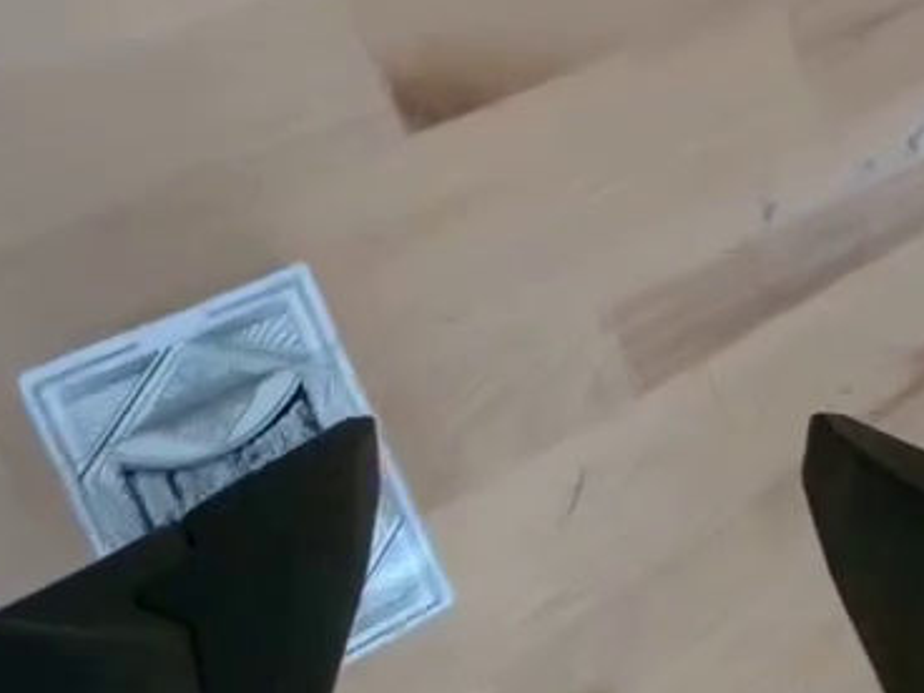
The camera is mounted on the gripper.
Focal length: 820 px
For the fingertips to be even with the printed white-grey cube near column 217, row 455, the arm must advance 6.4 centimetres.
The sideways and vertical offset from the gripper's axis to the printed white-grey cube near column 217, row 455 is 7.7 centimetres to the left and 4.0 centimetres down.
